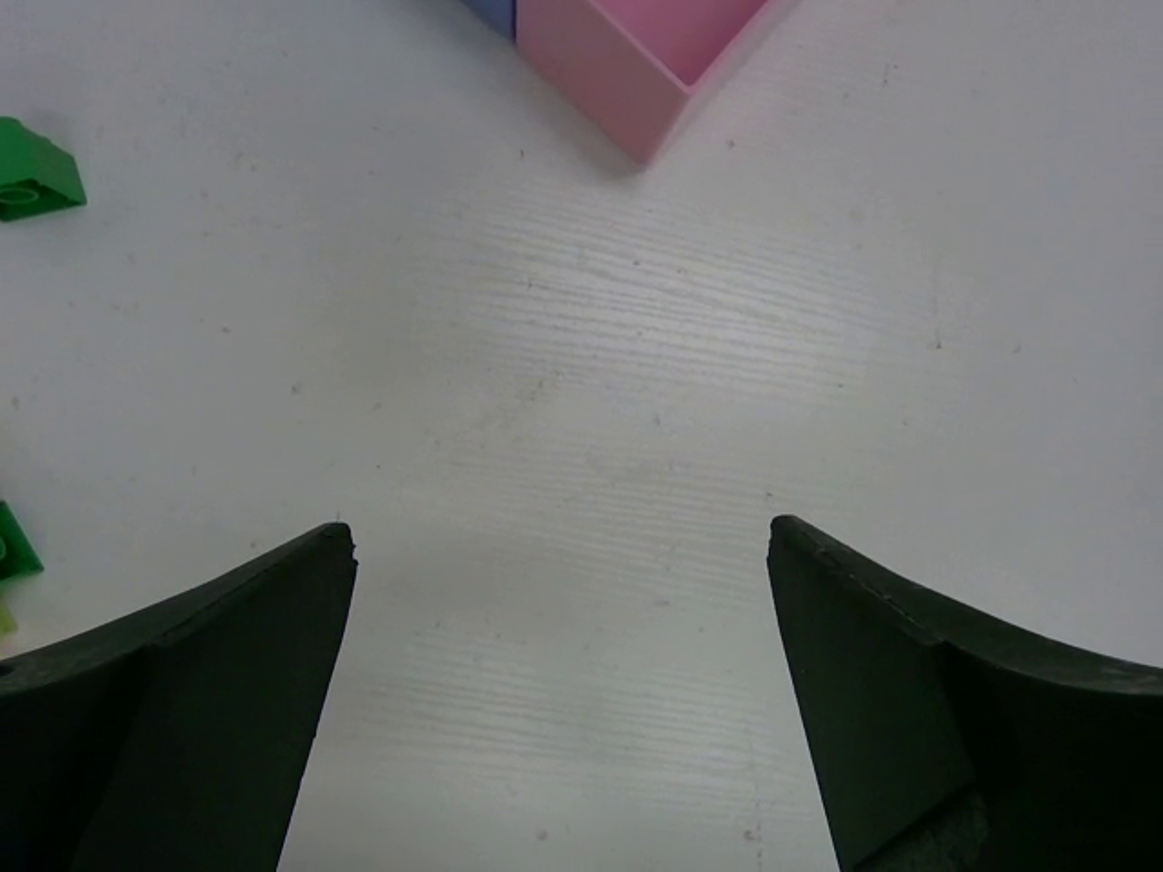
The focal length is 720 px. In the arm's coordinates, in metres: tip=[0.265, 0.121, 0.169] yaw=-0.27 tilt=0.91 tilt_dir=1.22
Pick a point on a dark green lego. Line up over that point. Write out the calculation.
Dark green lego: pixel (39, 171)
Spot straight below the gripper: (538, 498)
Error right in the picture ≈ -0.174 m
Error up in the picture ≈ 0.119 m
Picture right, in the arm's axes = (cos(yaw), sin(yaw)) = (cos(-0.27), sin(-0.27)) = (0.964, -0.267)
Picture up, in the arm's axes = (-sin(yaw), cos(yaw)) = (0.267, 0.964)
Move = error right × picture right + error up × picture up = -0.174 × (0.964, -0.267) + 0.119 × (0.267, 0.964) = (-0.136, 0.161) m
Goal = tip + move = (0.265, 0.121) + (-0.136, 0.161) = (0.129, 0.282) m
Length of the move = √((-0.136)² + 0.161²) = 0.211 m
Lined up to begin with (within 0.02 m)? 0.211 ≥ 0.02, so no
